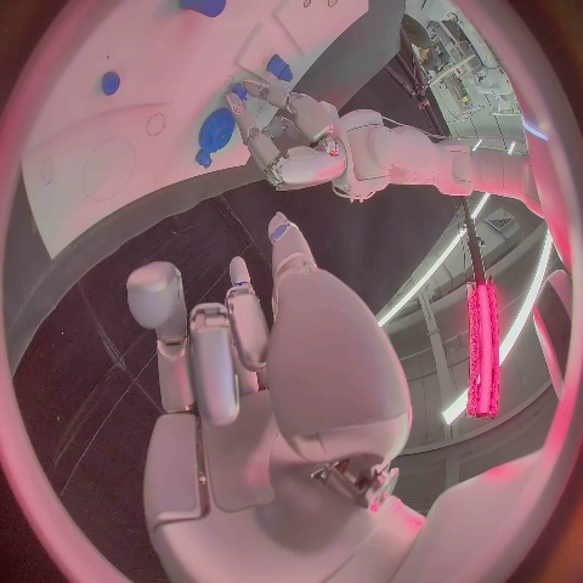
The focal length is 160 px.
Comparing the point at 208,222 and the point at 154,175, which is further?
the point at 208,222

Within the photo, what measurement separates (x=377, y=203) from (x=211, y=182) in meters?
0.819

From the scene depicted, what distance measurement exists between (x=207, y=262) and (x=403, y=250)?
112.8cm

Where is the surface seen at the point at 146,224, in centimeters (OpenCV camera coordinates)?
(-23.1, -8.9, 20.5)

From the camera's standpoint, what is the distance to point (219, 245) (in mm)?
809

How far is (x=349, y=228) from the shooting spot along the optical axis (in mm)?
843

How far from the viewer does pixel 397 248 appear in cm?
85.0

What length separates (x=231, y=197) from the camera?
2.720ft

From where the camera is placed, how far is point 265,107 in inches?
8.86

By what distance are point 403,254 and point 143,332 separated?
4.552 ft

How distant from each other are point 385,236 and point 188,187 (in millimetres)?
961

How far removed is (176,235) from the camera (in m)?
0.658

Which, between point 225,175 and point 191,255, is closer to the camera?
point 225,175

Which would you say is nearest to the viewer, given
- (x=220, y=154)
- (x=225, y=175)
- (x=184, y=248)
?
(x=220, y=154)

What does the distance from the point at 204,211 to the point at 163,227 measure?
236 mm

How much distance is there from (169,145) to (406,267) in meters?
1.212

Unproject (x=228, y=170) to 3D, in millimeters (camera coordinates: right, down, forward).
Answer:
(-127, -217, 319)

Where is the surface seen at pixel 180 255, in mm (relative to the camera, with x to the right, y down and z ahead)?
(-485, -130, 659)

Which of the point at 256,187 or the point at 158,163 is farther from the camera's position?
the point at 256,187

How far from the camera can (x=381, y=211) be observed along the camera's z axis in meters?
0.769

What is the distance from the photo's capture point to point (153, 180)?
0.527 ft

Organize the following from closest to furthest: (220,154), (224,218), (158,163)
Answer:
(158,163), (220,154), (224,218)

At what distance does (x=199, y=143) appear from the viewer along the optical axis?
0.588 ft
